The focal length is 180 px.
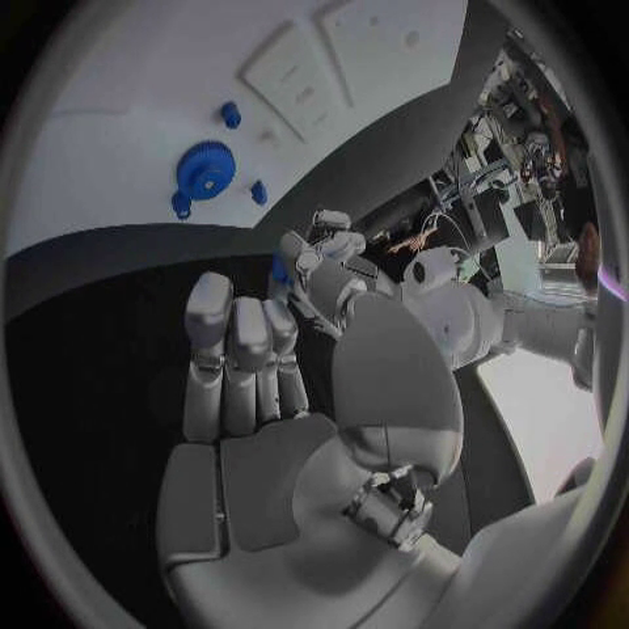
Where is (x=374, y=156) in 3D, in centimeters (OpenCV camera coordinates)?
(12.3, -24.0, 27.3)

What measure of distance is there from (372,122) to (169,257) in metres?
0.358

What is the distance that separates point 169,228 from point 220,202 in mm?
77

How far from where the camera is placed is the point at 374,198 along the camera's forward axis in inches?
19.74

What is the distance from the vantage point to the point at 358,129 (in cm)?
18.8

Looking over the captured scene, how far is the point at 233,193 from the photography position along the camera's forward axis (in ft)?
0.670

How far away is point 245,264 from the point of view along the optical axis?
2.903ft

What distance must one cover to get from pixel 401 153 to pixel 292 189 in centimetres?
25.0

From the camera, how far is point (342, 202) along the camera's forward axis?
429 millimetres

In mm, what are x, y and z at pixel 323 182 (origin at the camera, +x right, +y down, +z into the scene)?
(26, -199, 299)

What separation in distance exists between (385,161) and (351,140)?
0.490ft

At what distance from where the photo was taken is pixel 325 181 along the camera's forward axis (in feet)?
0.981

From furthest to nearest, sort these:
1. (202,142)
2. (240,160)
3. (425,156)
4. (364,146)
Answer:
(425,156), (364,146), (240,160), (202,142)

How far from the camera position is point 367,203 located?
52.1cm

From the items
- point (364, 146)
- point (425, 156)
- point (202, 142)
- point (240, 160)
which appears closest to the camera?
point (202, 142)

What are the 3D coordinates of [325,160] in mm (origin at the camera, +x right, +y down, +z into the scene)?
(26, -193, 237)

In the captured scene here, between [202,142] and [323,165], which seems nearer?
[202,142]

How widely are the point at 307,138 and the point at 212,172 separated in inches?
4.52

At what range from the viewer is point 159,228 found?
17.1 cm

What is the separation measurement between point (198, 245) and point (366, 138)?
0.314m

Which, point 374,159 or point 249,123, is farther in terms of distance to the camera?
point 374,159

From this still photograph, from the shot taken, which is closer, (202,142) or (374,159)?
(202,142)

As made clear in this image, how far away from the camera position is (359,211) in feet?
1.857
